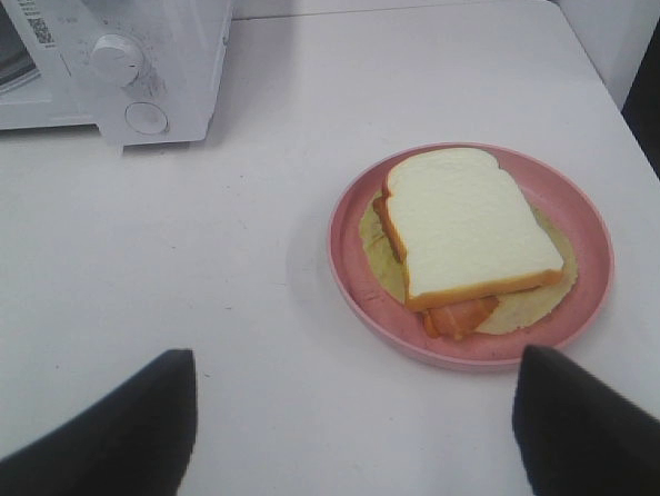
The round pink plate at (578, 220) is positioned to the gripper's right.
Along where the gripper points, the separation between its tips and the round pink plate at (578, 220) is 0.306m.
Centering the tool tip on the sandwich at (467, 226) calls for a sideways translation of 0.084m to the right.
